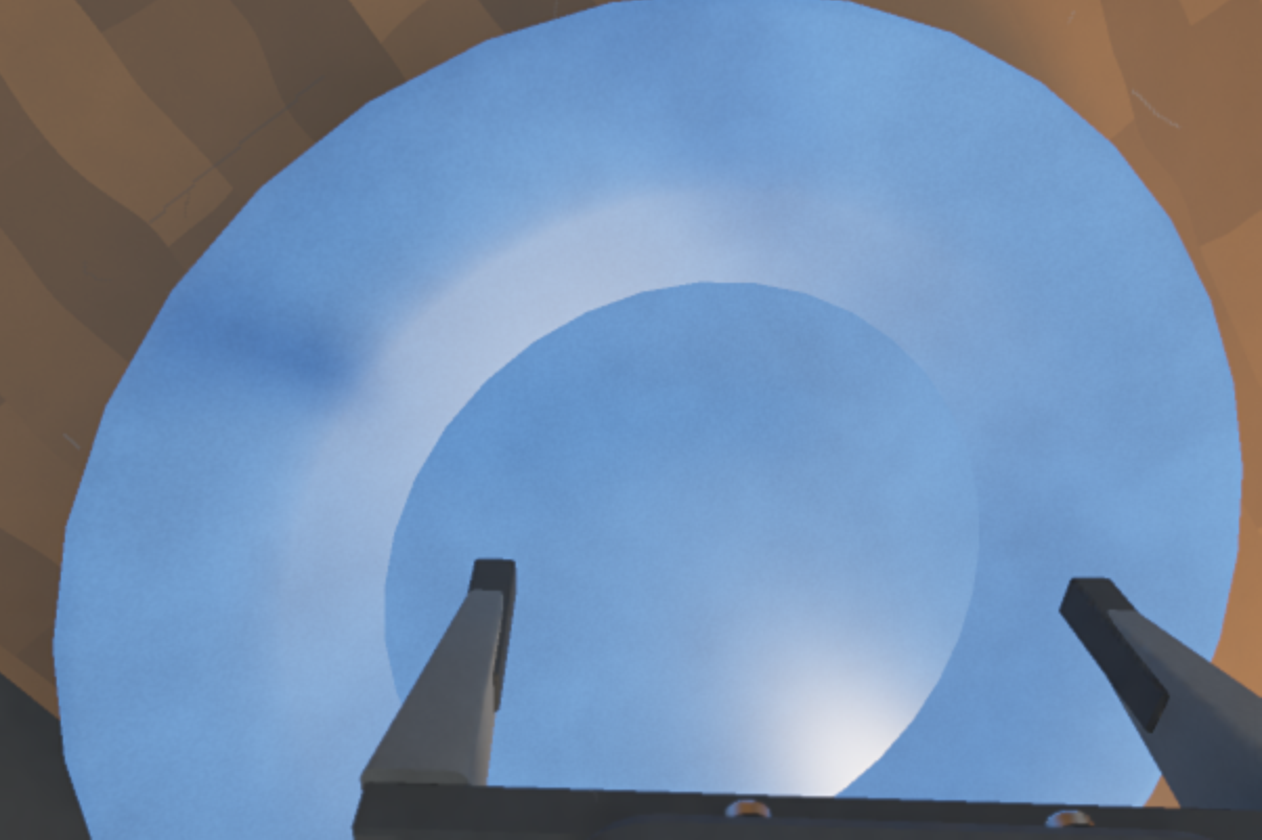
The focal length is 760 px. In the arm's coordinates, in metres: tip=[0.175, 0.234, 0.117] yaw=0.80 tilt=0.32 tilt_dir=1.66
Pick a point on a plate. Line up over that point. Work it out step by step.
Plate: at (678, 426)
Where the gripper would land: (708, 495)
Offset right in the picture ≈ -0.008 m
Offset up in the picture ≈ 0.016 m
Picture right, in the arm's axes = (cos(yaw), sin(yaw)) = (cos(0.80), sin(0.80)) = (0.697, 0.717)
Picture up, in the arm's axes = (-sin(yaw), cos(yaw)) = (-0.717, 0.697)
Move = offset right · picture right + offset up · picture up = -0.008 · (0.697, 0.717) + 0.016 · (-0.717, 0.697) = (-0.017, 0.005) m
Goal = tip + move = (0.175, 0.234) + (-0.017, 0.005) = (0.158, 0.239) m
Length of the move = √((-0.017)² + 0.005²) = 0.018 m
Lined up to begin with (within 0.02 m)? 0.018 < 0.02, so yes
